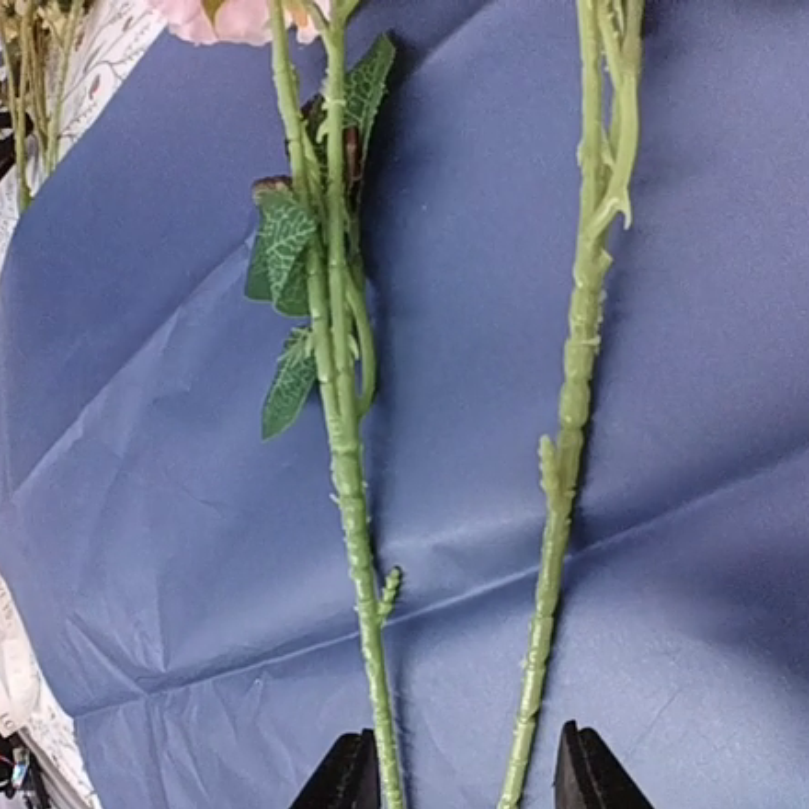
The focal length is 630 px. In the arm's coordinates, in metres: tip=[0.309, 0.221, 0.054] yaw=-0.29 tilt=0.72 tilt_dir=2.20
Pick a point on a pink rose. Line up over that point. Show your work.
Pink rose: at (247, 26)
Going straight down, the gripper lands at: (581, 668)
Gap right in the picture ≈ -0.090 m
Gap up in the picture ≈ 0.179 m
Picture right, in the arm's axes = (cos(yaw), sin(yaw)) = (cos(-0.29), sin(-0.29)) = (0.958, -0.286)
Picture up, in the arm's axes = (-sin(yaw), cos(yaw)) = (0.286, 0.958)
Move = gap right × picture right + gap up × picture up = -0.090 × (0.958, -0.286) + 0.179 × (0.286, 0.958) = (-0.035, 0.197) m
New position = tip + move = (0.309, 0.221) + (-0.035, 0.197) = (0.274, 0.418) m
Distance to move = √((-0.035)² + 0.197²) = 0.200 m
Lined up before moving (within 0.02 m)? 0.200 ≥ 0.02, so no
